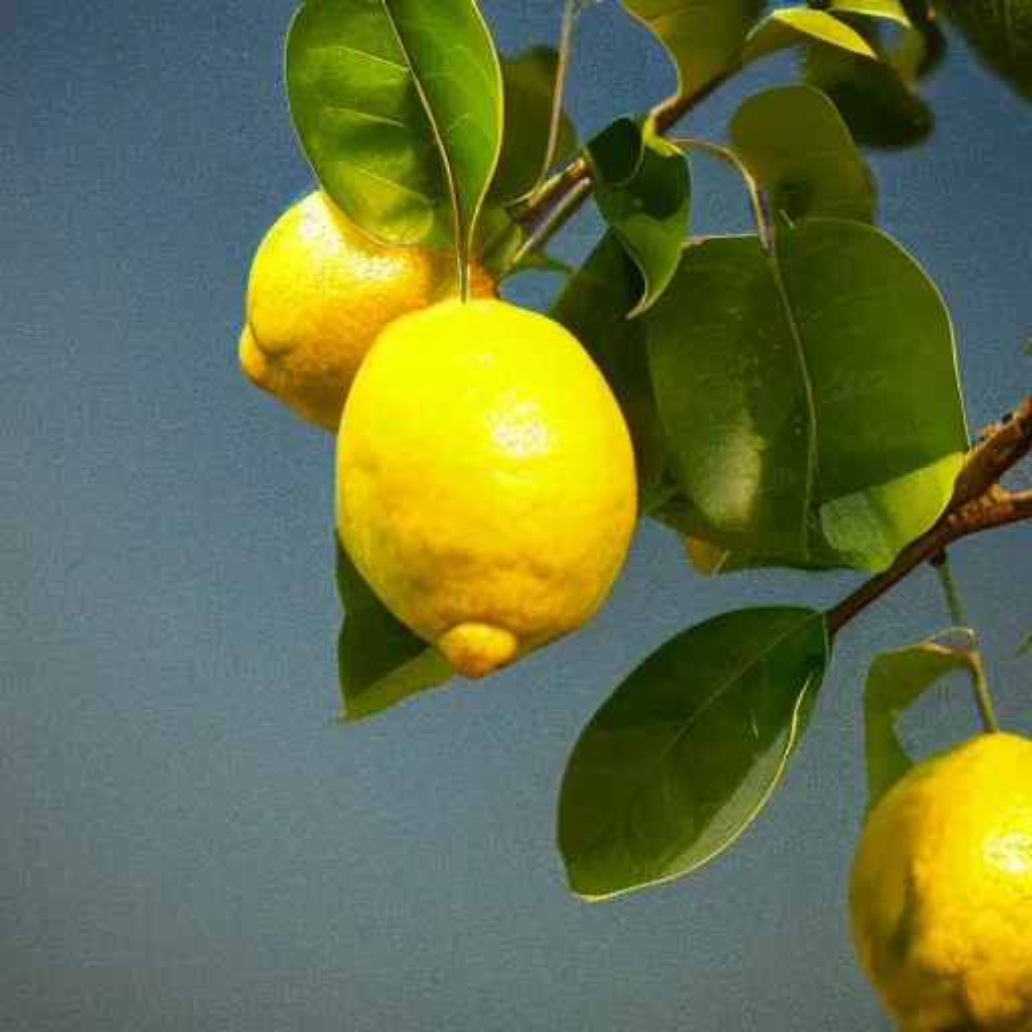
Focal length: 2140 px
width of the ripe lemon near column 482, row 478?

About 6.1 centimetres.

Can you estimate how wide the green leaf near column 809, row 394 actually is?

About 6.9 centimetres.

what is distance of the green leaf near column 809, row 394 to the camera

About 49.6 centimetres.

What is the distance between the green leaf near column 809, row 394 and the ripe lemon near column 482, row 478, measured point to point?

About 9.7 centimetres.

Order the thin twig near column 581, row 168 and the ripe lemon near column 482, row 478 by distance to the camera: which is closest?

The ripe lemon.

